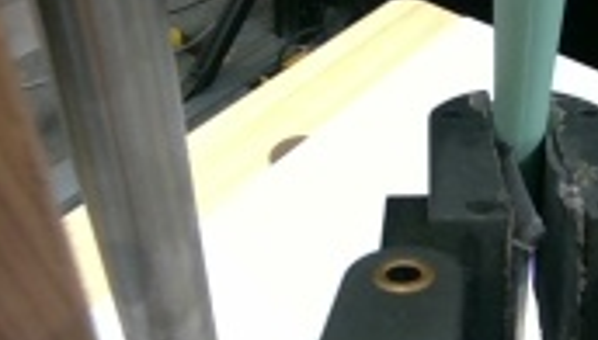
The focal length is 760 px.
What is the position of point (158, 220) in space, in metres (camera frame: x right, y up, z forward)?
(-0.022, -0.008, 0.131)

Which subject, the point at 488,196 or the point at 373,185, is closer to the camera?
the point at 488,196

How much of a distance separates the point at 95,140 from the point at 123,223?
17 millimetres

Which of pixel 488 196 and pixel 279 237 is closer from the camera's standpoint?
pixel 488 196

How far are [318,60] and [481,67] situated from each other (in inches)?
6.05

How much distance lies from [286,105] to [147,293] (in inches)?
20.48

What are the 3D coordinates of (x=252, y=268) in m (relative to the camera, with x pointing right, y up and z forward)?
(-0.027, -0.062, 0.500)

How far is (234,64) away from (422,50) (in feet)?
3.874

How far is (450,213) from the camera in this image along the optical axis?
0.079 meters

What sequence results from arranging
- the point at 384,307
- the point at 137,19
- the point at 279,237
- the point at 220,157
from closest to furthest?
the point at 384,307 → the point at 137,19 → the point at 279,237 → the point at 220,157

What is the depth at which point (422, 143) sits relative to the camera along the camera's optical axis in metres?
0.574

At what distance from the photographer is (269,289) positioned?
486mm

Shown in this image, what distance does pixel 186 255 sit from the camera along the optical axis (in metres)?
0.140

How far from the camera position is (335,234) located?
514 mm

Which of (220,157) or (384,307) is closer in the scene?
(384,307)

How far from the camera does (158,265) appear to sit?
0.451 ft

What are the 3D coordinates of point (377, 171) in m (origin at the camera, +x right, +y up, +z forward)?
(0.059, -0.001, 0.555)

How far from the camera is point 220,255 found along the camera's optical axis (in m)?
0.511

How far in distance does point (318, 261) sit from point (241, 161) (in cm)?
14.0

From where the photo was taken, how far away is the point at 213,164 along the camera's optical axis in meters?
0.610

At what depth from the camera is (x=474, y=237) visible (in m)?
0.078

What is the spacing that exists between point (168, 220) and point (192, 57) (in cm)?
177.6

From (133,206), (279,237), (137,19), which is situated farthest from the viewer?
(279,237)
